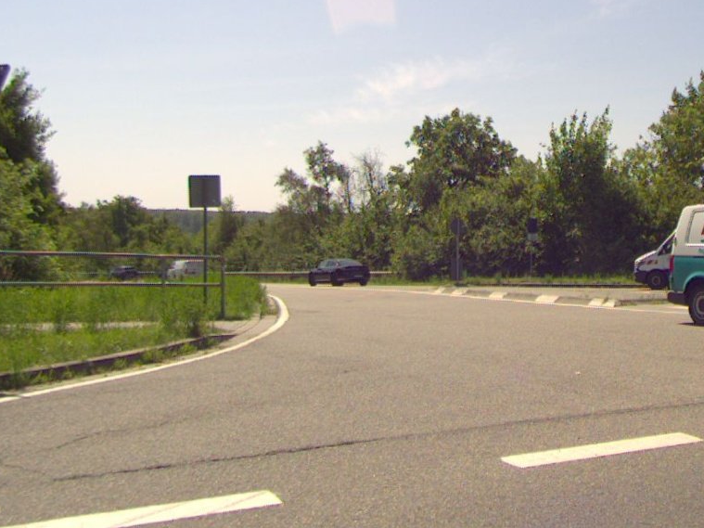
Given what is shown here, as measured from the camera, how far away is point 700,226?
1412 cm

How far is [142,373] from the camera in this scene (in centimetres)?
910

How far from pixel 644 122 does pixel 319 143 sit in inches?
1311

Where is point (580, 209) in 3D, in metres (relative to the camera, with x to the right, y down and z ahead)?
(10.42, -2.39, 40.58)

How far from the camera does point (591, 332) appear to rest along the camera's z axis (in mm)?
11820

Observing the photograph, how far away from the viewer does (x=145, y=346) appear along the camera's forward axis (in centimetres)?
1070

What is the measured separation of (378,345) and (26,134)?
3619 centimetres

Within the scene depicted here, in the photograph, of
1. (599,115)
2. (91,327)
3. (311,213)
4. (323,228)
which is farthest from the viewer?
(311,213)

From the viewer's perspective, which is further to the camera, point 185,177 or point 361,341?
point 185,177

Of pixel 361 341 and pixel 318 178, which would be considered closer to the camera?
pixel 361 341

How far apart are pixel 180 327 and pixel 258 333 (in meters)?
1.02

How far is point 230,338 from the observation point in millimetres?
12099

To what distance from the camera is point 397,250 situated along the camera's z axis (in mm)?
49991

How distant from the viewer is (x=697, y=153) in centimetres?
4039

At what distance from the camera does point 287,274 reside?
6483cm

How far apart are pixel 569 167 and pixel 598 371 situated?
33296 mm

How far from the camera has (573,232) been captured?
4158cm

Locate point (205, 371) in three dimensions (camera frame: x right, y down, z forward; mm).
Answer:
(-1353, 972, 9020)

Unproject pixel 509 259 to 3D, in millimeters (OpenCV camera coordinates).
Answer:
(7585, -221, 43026)

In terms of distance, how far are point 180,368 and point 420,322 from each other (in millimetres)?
5255

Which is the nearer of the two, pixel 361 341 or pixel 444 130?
pixel 361 341

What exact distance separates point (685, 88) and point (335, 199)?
1031 inches

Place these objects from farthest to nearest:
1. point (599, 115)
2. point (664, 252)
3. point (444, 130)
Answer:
point (444, 130) → point (599, 115) → point (664, 252)
